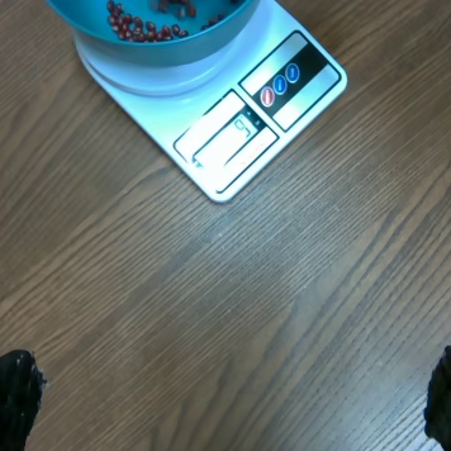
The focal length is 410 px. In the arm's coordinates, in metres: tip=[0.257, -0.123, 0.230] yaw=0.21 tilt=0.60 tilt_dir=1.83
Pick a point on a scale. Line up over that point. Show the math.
Scale: pixel (226, 107)
Spot straight below the gripper: (248, 313)
Gap right in the picture ≈ -0.018 m
Gap up in the picture ≈ 0.163 m
Picture right, in the arm's axes = (cos(yaw), sin(yaw)) = (cos(0.21), sin(0.21)) = (0.978, 0.208)
Picture up, in the arm's axes = (-sin(yaw), cos(yaw)) = (-0.208, 0.978)
Move = gap right × picture right + gap up × picture up = -0.018 × (0.978, 0.208) + 0.163 × (-0.208, 0.978) = (-0.052, 0.156) m
New position = tip + move = (0.257, -0.123) + (-0.052, 0.156) = (0.205, 0.033) m
Distance to move = √((-0.052)² + 0.156²) = 0.164 m
Lined up before the move (within 0.02 m)? 0.164 ≥ 0.02, so no
